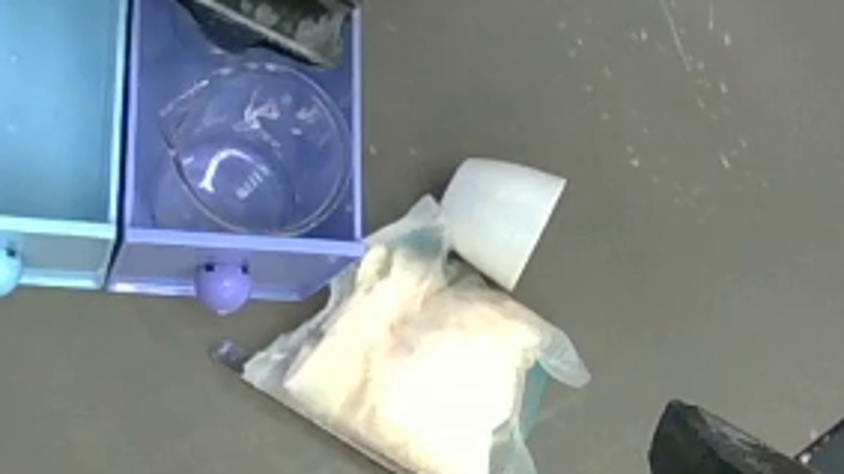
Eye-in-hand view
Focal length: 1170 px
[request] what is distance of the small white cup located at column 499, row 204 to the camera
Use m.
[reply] 0.421 m
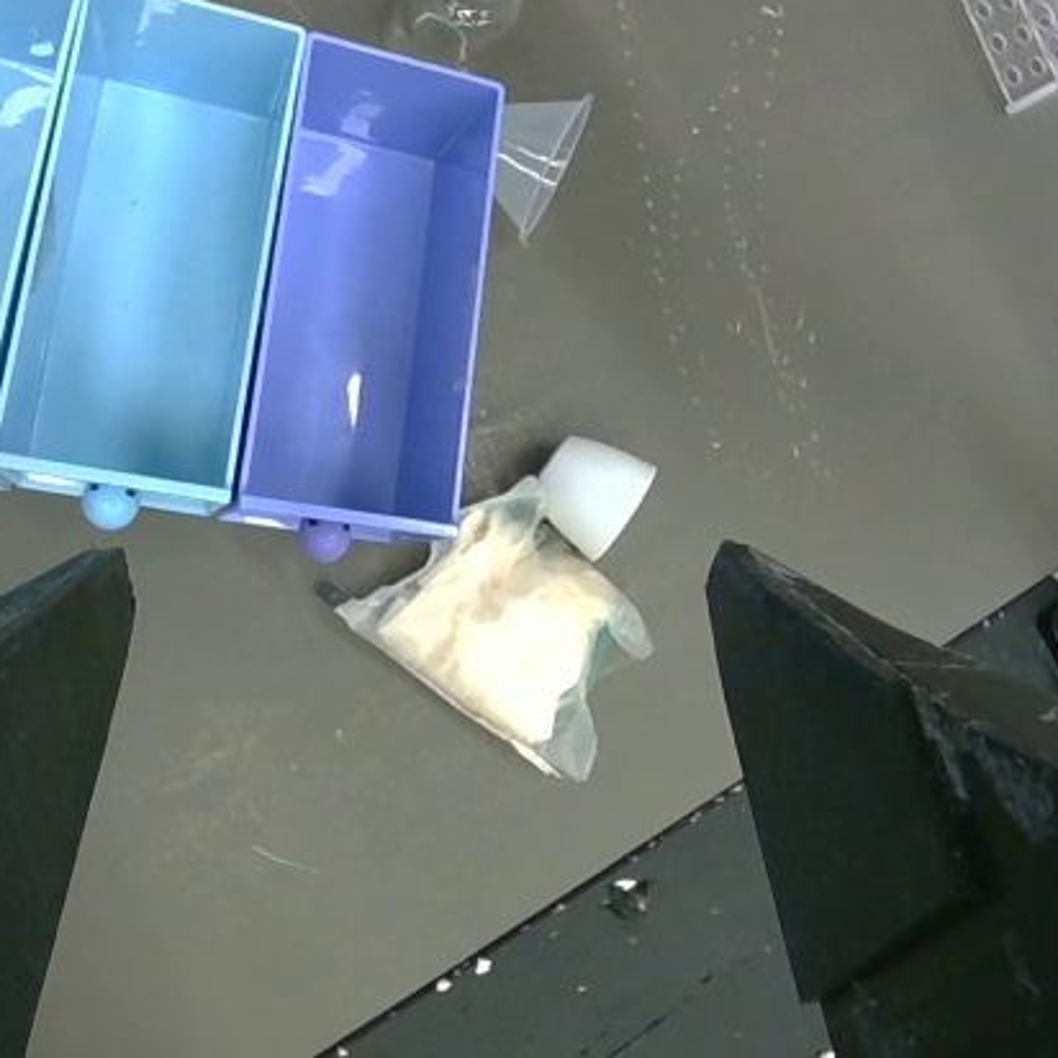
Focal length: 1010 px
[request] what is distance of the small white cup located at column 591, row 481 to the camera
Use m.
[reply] 0.393 m
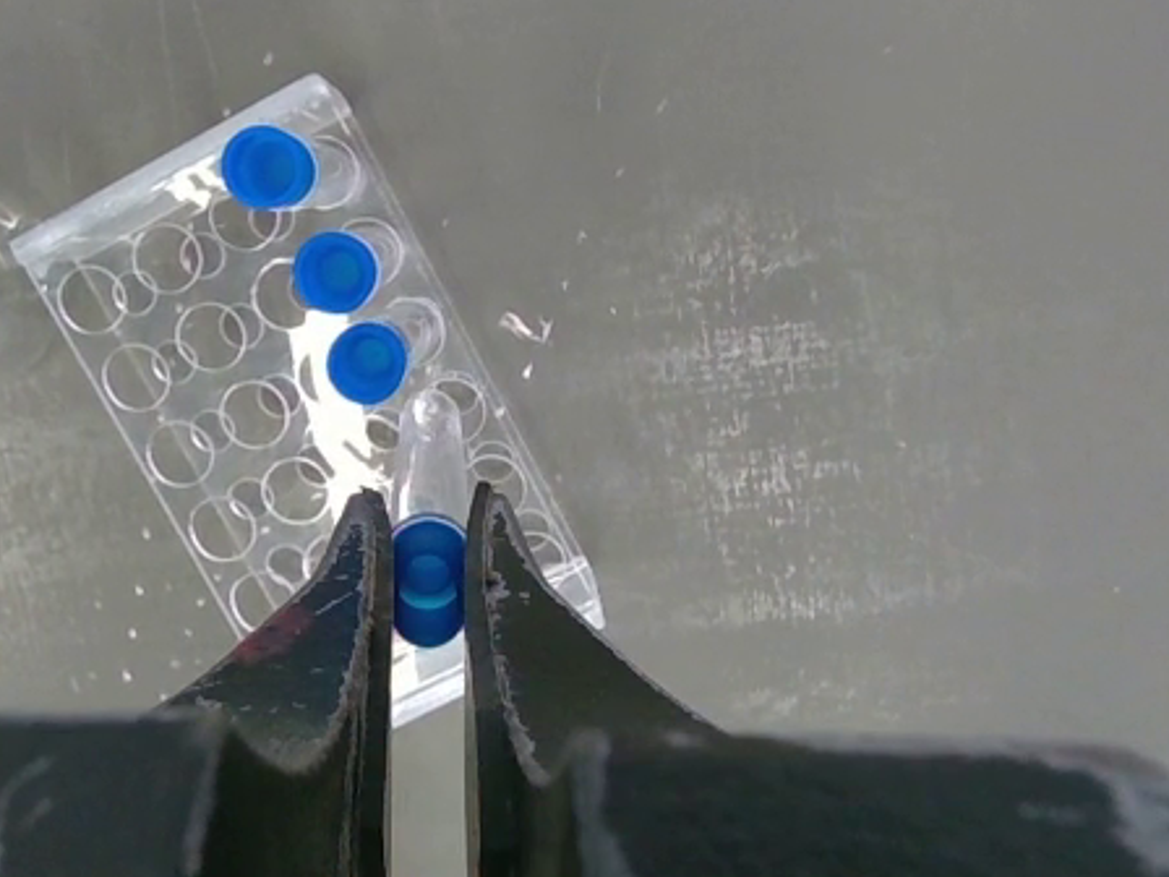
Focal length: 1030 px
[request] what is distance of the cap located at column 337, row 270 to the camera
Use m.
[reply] 0.158 m
